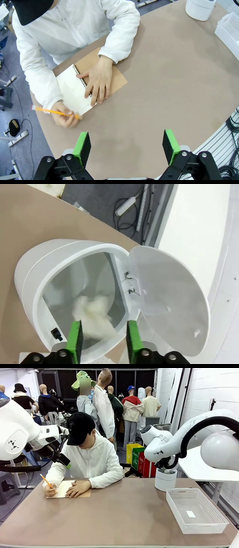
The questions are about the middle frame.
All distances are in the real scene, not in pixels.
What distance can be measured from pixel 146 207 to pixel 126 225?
0.35m

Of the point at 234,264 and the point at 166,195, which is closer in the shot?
the point at 234,264

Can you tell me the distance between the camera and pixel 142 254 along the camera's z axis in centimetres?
15.5

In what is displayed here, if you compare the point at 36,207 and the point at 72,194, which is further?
the point at 72,194

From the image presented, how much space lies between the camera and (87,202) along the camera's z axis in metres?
1.23

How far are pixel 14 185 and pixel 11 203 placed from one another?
0.03 metres

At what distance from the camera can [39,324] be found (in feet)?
0.45

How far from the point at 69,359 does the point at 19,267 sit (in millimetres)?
174

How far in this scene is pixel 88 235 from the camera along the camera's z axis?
30.0cm

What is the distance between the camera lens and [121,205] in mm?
1441

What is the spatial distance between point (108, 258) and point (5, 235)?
157mm

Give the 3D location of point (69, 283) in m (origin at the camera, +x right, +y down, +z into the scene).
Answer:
(-0.090, 0.016, 0.293)

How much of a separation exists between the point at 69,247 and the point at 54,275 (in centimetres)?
3.4

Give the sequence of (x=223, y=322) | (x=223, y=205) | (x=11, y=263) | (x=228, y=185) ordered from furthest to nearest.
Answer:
(x=223, y=322)
(x=228, y=185)
(x=223, y=205)
(x=11, y=263)

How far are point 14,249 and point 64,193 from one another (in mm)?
1057

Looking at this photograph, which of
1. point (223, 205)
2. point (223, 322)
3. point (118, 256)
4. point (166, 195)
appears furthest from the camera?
point (166, 195)

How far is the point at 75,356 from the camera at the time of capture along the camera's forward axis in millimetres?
96

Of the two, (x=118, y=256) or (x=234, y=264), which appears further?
(x=234, y=264)

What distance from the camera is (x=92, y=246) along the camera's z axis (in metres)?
0.15

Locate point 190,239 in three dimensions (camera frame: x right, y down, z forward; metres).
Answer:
(0.257, -0.126, 0.574)

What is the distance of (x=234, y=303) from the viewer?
1.02m

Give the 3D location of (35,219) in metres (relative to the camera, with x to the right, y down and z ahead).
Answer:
(-0.128, -0.085, 0.230)

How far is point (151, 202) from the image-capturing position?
169.5 centimetres
